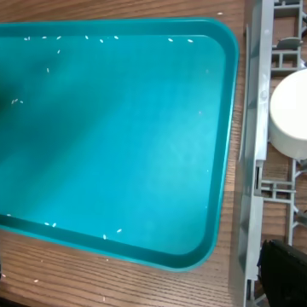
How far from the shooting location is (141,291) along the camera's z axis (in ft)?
1.112

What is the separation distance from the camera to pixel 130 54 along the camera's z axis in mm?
366

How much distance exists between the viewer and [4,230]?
0.389 metres

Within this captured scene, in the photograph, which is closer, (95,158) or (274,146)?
(274,146)

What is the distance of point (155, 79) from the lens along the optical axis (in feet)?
1.166

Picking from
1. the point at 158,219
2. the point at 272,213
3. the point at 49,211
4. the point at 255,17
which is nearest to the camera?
the point at 255,17

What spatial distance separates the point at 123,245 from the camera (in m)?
0.343

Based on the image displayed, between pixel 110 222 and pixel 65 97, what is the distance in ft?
0.605

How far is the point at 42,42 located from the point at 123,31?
12.9 cm

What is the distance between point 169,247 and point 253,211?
14.0 cm

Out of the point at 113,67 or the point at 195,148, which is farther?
the point at 113,67

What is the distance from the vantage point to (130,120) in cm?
35.8

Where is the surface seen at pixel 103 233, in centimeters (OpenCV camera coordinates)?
(-6.5, 10.3, 35.3)

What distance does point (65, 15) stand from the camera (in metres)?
0.397

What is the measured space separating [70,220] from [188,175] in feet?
0.554

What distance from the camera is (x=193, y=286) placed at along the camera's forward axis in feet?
1.071

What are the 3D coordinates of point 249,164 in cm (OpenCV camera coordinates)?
(8.2, 0.9, 24.6)
